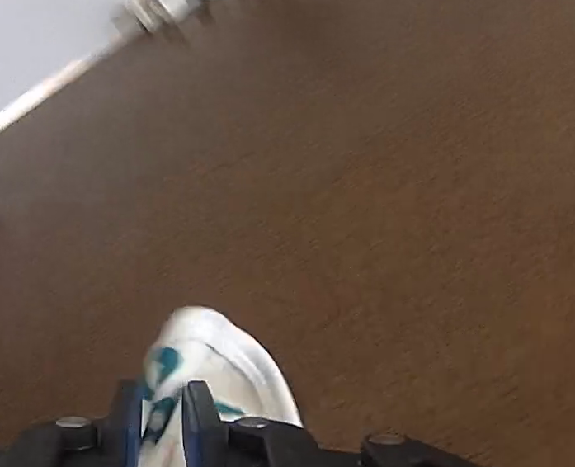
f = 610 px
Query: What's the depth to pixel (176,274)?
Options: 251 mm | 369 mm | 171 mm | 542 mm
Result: 251 mm
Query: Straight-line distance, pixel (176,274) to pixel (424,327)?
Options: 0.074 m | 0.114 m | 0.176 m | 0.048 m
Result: 0.114 m
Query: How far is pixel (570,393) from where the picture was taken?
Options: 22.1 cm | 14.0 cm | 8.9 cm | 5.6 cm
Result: 14.0 cm
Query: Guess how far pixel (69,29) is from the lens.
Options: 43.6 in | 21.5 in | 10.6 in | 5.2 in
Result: 21.5 in
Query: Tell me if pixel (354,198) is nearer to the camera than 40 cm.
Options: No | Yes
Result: Yes
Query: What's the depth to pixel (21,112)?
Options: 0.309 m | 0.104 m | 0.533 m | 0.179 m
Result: 0.533 m
